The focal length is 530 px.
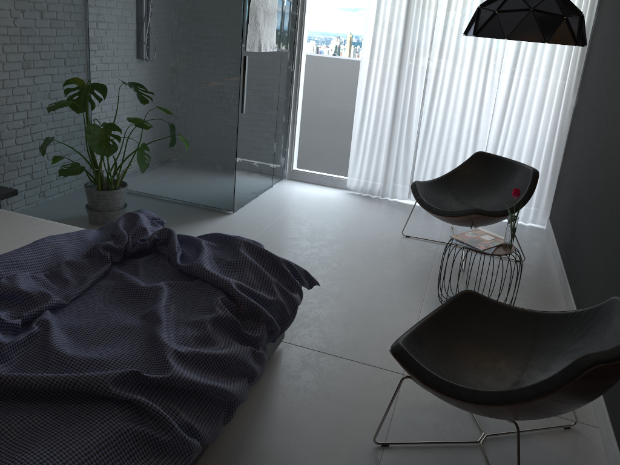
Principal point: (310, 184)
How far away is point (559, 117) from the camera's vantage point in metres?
4.50

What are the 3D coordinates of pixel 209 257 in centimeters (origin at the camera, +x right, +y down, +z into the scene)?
(-41, 30, 219)

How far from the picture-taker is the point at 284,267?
2.25 meters

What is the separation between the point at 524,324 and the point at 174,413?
152 centimetres

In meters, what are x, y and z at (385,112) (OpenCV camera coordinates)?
(0.69, -0.67, 4.92)

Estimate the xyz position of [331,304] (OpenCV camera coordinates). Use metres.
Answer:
(0.13, 0.70, 3.13)

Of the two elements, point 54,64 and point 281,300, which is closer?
point 281,300

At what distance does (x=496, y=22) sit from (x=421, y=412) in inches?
72.3

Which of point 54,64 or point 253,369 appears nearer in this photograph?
point 253,369

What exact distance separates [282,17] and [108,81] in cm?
158

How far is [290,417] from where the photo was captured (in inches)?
87.2

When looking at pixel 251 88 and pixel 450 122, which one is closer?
pixel 251 88

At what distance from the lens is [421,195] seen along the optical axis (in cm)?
399

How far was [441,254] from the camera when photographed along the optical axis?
3975mm

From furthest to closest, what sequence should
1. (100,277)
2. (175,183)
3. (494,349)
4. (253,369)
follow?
(175,183), (494,349), (100,277), (253,369)

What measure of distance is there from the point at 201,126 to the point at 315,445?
2.81 m

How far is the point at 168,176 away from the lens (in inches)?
178

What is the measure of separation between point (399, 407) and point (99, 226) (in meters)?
2.59

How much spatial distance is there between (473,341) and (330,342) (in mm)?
762

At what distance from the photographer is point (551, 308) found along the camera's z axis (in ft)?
10.9

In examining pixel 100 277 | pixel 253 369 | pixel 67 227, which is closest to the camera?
pixel 253 369

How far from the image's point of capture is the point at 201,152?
4.36 meters

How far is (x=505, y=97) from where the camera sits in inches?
179
